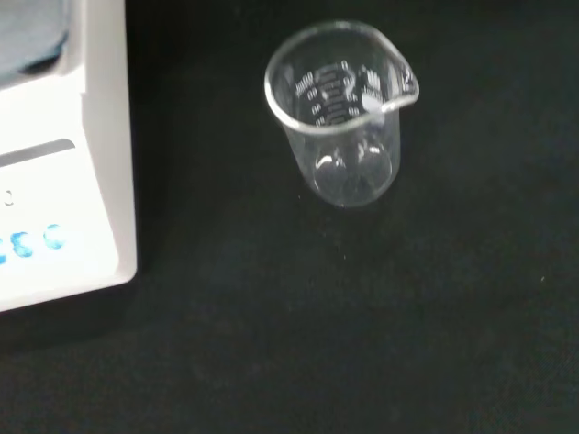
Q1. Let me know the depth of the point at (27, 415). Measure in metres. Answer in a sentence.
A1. From where the picture was taken, the point at (27, 415) is about 0.268 m away.

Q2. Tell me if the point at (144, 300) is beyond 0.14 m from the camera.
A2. yes

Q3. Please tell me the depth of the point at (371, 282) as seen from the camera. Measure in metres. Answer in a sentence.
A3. The distance from the camera to the point at (371, 282) comes out to 0.259 m.

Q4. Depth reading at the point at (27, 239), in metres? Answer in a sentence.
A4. The z-distance from the camera to the point at (27, 239) is 0.264 m.

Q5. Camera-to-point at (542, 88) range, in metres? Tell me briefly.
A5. The scene depth at the point at (542, 88) is 0.280 m.

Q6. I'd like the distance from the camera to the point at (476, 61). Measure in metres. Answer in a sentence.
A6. In this image, the depth of the point at (476, 61) is roughly 0.293 m.

